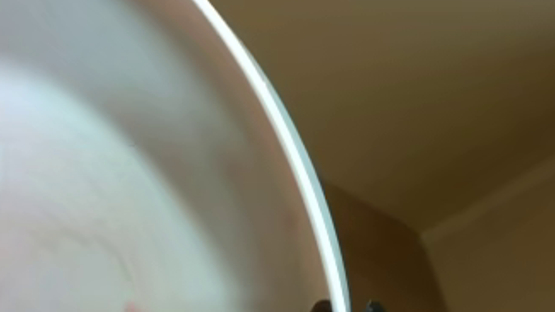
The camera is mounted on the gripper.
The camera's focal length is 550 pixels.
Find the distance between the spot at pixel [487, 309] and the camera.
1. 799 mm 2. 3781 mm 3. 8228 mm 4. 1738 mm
1. 799 mm
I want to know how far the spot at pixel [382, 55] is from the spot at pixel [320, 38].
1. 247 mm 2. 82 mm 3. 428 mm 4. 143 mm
2. 82 mm
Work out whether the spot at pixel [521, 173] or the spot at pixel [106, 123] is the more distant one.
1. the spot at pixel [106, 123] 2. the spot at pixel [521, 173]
2. the spot at pixel [521, 173]
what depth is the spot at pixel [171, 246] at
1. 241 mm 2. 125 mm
2. 125 mm
